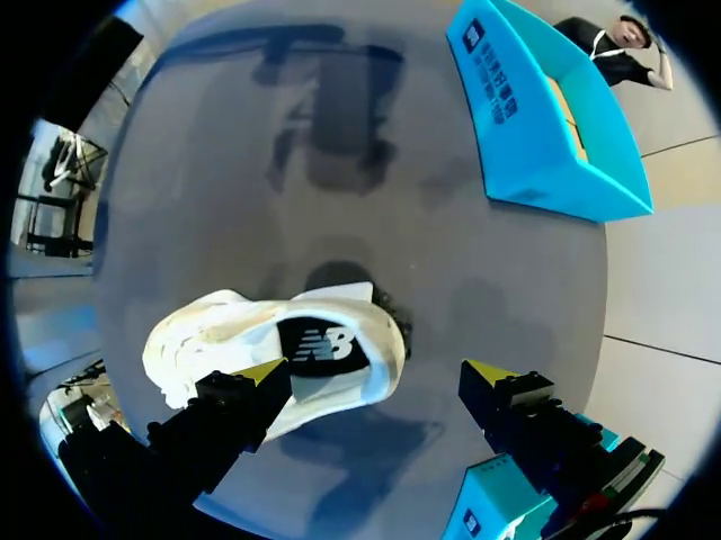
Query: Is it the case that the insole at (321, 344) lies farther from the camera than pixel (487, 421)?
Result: Yes
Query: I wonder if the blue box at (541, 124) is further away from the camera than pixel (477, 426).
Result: No
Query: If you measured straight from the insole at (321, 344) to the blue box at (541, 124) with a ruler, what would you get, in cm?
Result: 29 cm
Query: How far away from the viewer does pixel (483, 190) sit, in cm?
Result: 26 cm
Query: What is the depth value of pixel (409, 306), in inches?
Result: 10 in
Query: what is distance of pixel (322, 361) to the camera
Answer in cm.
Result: 19 cm
